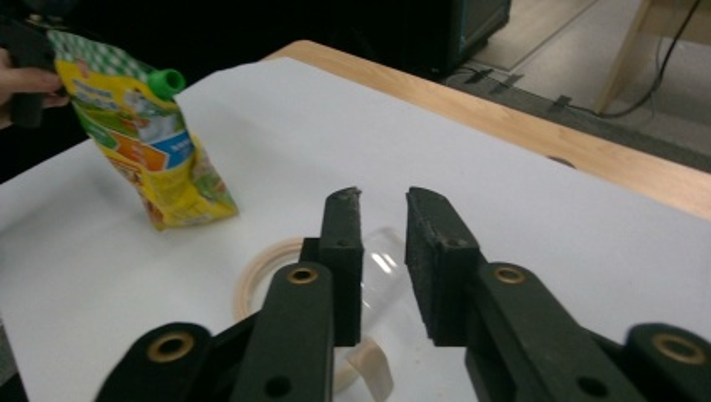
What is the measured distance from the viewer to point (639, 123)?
56.62 inches

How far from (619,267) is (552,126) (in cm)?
22.6

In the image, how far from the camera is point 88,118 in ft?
1.06

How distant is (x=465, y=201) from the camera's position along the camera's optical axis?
0.38m

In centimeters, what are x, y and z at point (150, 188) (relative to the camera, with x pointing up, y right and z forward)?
(1.2, -19.3, 34.2)

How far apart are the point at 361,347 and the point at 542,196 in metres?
0.27

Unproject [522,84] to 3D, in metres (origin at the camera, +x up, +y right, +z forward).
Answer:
(0.552, 0.795, 1.724)

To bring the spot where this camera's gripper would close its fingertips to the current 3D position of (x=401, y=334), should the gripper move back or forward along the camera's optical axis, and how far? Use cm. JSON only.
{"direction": "forward", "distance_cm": 18.3}

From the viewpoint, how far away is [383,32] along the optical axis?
64.98 inches

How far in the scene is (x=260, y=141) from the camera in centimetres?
49.2

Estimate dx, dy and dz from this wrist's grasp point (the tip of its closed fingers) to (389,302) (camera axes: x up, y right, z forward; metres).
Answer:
(-0.082, 0.021, 0.203)

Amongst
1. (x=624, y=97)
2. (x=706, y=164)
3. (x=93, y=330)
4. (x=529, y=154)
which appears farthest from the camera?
(x=624, y=97)

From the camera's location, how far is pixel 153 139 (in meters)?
0.30

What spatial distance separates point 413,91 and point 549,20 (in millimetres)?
2081

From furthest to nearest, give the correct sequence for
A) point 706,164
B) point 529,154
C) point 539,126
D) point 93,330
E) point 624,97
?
point 624,97 > point 706,164 > point 539,126 > point 529,154 > point 93,330

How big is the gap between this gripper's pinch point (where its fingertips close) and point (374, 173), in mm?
316

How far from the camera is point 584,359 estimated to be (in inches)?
1.96

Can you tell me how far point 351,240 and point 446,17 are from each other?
1.69 meters

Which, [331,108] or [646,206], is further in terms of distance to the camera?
[331,108]

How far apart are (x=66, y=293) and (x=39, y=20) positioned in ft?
0.85

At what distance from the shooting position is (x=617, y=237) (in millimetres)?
329

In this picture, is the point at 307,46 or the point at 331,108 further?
the point at 307,46

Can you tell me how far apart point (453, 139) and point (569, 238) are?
0.576 ft

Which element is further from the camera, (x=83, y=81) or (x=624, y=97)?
(x=624, y=97)

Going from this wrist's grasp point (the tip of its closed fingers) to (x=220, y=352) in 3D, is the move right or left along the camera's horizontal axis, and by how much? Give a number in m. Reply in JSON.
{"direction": "left", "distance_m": 0.031}

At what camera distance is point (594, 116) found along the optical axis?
1500 mm

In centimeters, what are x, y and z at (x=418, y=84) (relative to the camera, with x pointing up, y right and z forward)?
(18.6, 10.1, 58.2)
